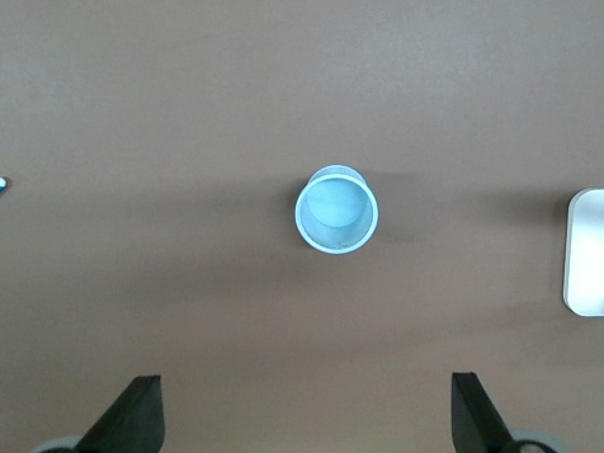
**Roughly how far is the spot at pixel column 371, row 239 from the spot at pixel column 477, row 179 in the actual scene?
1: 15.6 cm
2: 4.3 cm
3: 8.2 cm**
1

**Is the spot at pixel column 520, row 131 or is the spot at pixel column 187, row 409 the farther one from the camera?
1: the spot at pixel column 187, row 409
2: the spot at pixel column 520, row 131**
1

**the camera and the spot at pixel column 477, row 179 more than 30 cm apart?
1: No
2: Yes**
2

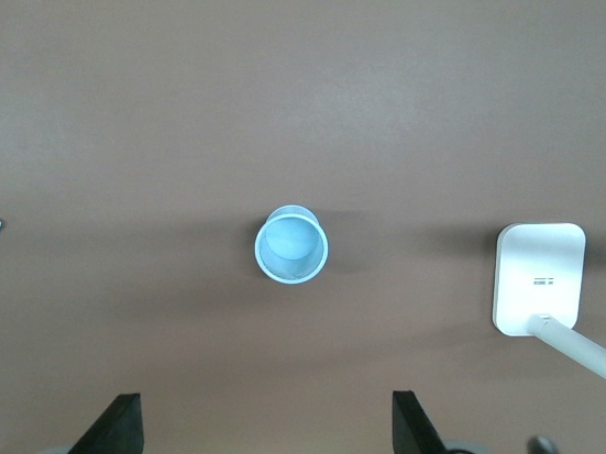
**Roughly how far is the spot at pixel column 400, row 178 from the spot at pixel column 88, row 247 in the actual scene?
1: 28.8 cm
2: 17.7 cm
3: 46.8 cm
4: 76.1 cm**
3

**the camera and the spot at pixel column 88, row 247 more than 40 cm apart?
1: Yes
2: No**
1

